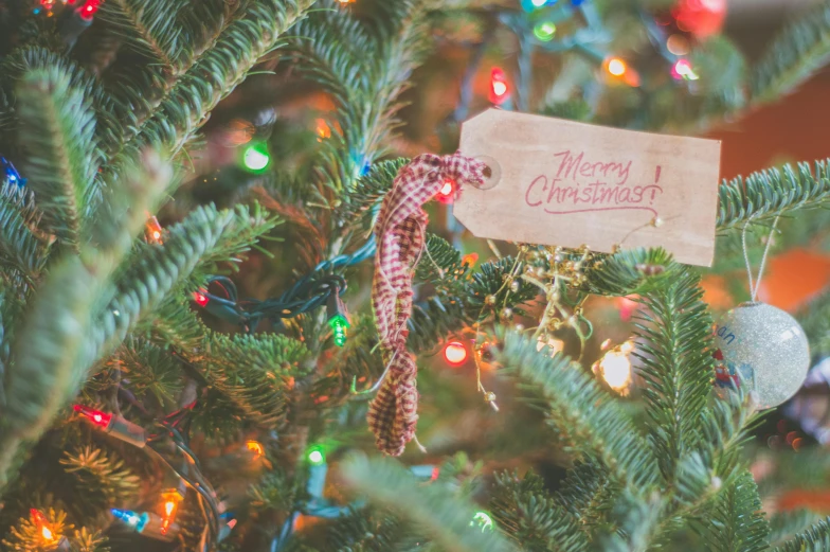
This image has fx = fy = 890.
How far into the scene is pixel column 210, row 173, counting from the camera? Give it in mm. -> 580 millimeters.
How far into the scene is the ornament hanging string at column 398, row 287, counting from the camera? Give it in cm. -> 40.8 centimeters.
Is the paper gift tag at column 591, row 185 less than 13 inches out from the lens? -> No.
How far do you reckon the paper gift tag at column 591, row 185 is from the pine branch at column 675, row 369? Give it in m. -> 0.094 meters.
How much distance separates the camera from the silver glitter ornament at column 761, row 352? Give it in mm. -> 450 millimeters.
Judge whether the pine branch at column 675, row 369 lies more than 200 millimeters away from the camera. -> Yes.
